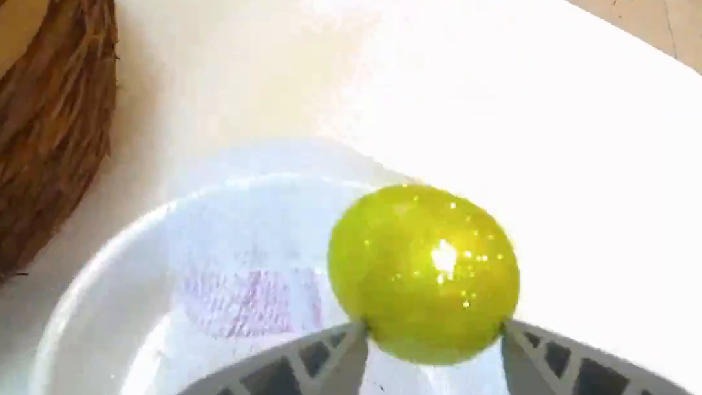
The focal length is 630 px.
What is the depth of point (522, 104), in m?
0.319
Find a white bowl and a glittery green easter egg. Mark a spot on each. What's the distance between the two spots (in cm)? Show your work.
White bowl: pixel (86, 306), depth ≈ 17.1 cm
Glittery green easter egg: pixel (423, 273), depth ≈ 11.1 cm
Offset in the image plane ≈ 9.9 cm
Depth offset = 17.1 - 11.1 = 6.0 cm
Total distance = sqrt(offset in the image plane^2 + depth offset^2) = sqrt(9.9^2 + 6.0^2) = 11.6 cm
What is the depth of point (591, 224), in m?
0.286
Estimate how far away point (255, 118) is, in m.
0.279
